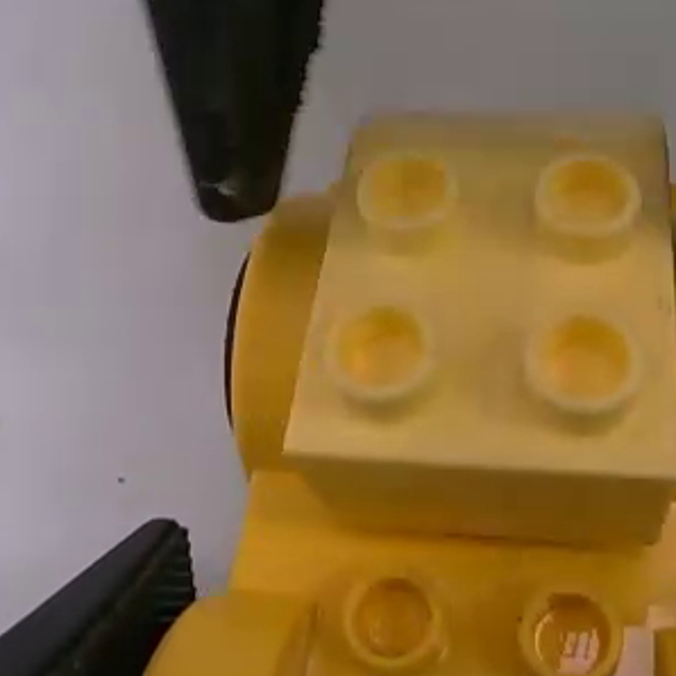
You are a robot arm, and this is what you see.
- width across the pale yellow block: 32 millimetres
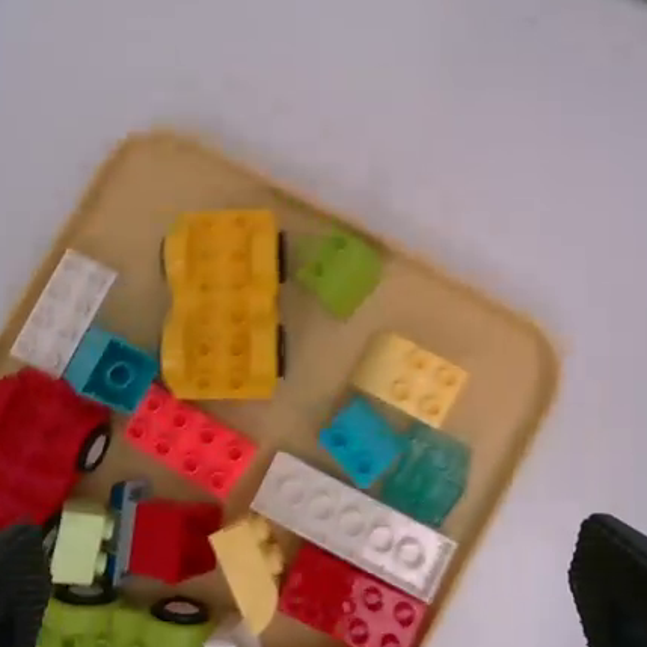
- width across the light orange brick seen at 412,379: 33 millimetres
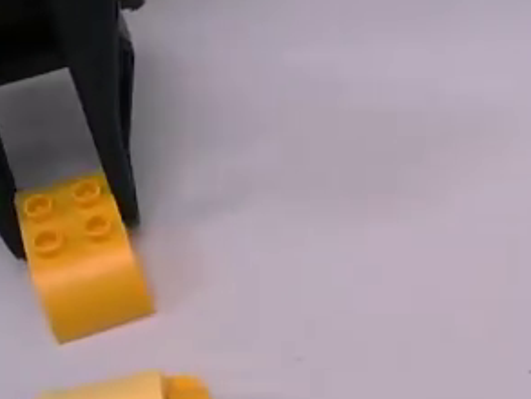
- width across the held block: 32 millimetres
